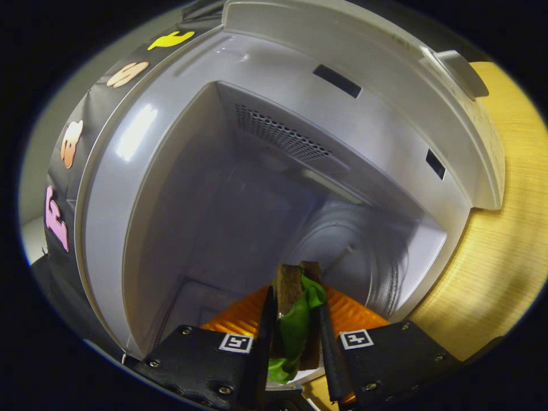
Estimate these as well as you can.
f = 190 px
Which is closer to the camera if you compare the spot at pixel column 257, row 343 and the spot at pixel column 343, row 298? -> spot at pixel column 257, row 343
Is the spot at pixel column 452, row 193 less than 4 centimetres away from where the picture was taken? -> No.
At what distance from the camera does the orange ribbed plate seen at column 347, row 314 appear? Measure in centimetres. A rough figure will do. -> 8
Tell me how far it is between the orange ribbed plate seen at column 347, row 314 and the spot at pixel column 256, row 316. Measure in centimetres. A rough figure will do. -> 5
